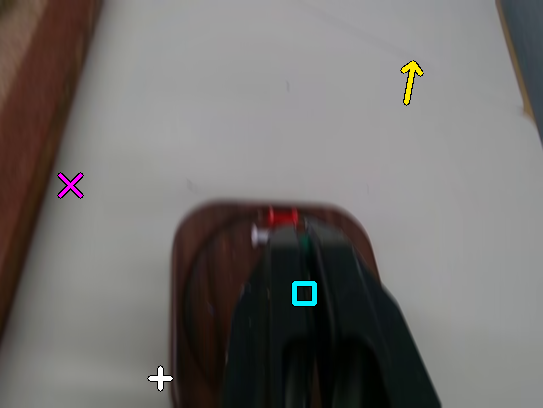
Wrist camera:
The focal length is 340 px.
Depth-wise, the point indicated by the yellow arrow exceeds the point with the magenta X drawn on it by 142 millimetres.
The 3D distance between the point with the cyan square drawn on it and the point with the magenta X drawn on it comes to 112 millimetres.
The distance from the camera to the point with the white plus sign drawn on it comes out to 114 millimetres.
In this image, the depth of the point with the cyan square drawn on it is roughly 64 millimetres.
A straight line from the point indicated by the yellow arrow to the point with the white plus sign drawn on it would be 287 millimetres long.
